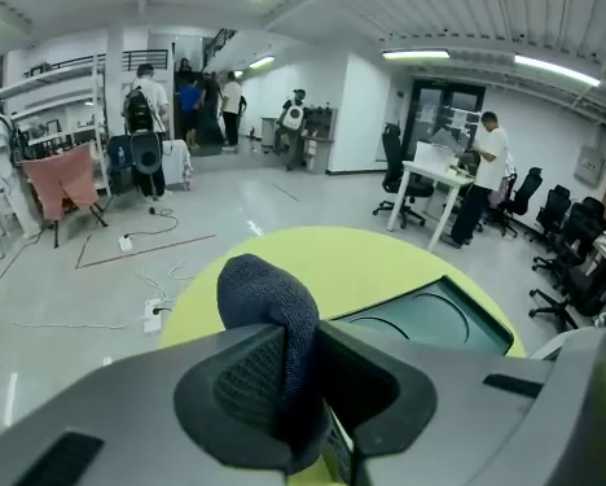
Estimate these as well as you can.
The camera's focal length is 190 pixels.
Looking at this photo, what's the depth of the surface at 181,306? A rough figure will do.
27 centimetres
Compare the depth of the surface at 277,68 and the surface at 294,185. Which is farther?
the surface at 277,68
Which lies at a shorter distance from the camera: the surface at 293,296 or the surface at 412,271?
the surface at 293,296
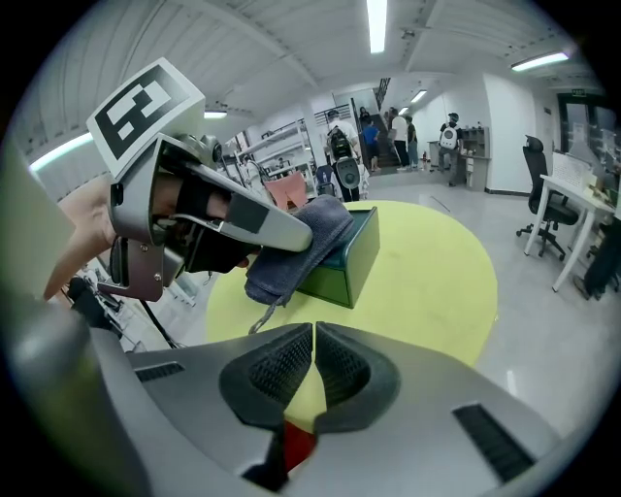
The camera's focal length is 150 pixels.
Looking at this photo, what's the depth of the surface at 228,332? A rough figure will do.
20 centimetres
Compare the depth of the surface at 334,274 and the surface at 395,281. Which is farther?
the surface at 395,281
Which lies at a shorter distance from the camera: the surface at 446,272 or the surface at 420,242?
the surface at 446,272
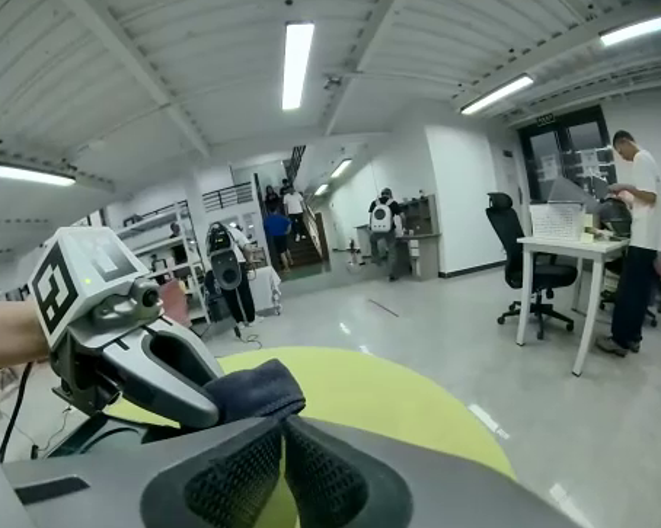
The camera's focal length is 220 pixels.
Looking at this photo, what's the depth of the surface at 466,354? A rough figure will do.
147 centimetres
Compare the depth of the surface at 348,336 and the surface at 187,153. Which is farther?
the surface at 187,153
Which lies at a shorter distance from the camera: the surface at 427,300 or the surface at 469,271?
the surface at 427,300
